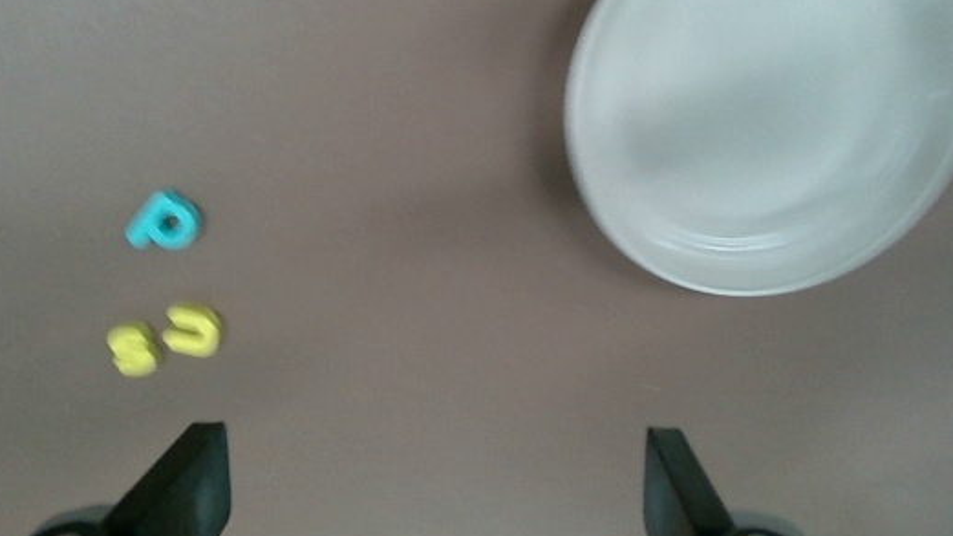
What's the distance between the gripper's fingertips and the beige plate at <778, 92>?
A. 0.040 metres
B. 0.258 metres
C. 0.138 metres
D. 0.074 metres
B
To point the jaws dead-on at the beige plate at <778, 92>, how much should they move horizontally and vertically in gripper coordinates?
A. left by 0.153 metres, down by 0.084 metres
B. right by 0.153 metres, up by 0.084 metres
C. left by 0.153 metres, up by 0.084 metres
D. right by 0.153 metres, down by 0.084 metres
B
